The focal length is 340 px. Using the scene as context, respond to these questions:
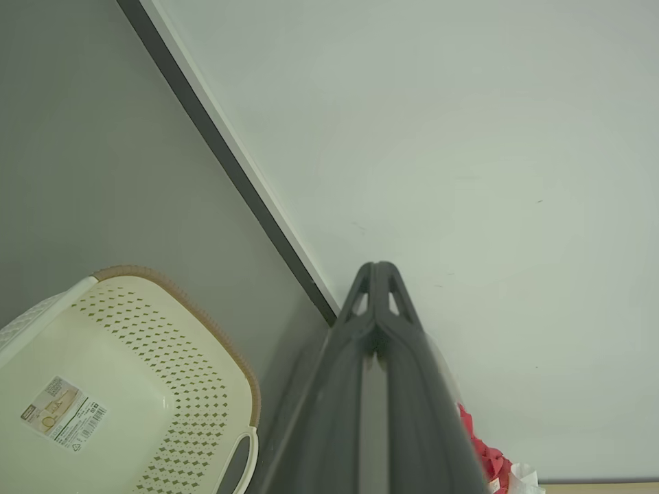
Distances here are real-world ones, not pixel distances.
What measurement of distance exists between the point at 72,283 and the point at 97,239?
0.068 meters

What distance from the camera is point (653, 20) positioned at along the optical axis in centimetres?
39.9

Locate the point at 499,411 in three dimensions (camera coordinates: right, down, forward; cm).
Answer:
(55.2, 53.6, 97.9)

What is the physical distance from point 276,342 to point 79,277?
0.399 metres

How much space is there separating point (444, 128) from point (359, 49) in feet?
0.623

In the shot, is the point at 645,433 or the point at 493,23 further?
the point at 645,433

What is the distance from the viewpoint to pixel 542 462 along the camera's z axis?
110.2 centimetres

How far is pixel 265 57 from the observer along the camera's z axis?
57.5 centimetres

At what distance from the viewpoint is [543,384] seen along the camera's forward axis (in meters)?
0.867

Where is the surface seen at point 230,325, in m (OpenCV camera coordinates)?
(-0.185, 0.151, 0.657)

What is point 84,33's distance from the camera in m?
0.528

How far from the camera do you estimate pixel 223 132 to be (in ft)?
2.163

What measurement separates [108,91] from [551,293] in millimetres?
929

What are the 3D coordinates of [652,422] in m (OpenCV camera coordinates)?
(1.030, 0.566, 0.863)

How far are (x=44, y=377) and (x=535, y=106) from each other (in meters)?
0.778

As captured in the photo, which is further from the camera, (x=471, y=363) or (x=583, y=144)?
(x=471, y=363)

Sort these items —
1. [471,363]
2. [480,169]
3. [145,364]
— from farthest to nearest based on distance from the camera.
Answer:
1. [471,363]
2. [480,169]
3. [145,364]

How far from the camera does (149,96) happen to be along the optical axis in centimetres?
60.8

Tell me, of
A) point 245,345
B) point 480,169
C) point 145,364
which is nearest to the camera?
point 145,364

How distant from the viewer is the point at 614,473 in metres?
1.069

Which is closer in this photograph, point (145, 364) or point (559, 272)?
point (145, 364)

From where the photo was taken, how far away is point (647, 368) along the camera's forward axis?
2.450ft

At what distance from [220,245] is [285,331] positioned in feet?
0.833
